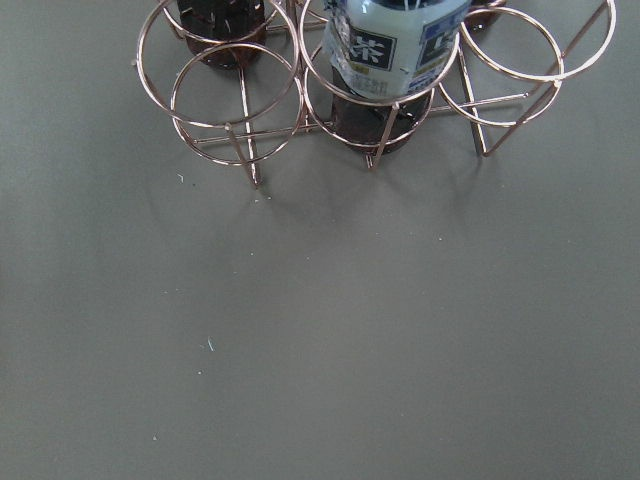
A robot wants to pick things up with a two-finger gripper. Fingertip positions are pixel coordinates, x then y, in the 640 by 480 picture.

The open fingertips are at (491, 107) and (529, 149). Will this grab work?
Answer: Yes

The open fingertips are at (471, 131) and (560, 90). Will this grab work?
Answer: Yes

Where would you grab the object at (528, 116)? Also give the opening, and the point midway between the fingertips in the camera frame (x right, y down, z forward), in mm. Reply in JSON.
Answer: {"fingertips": [[490, 161], [538, 76]], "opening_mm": 73, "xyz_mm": [134, -86, 320]}

